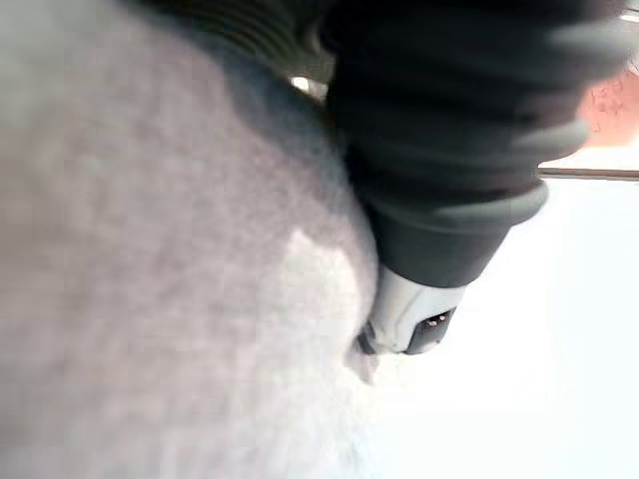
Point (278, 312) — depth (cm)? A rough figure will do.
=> about 6 cm
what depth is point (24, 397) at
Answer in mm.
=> about 34 mm
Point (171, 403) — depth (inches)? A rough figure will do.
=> about 2 in
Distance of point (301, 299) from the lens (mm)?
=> about 62 mm
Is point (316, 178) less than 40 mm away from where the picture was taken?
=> no
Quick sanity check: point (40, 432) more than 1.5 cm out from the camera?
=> yes
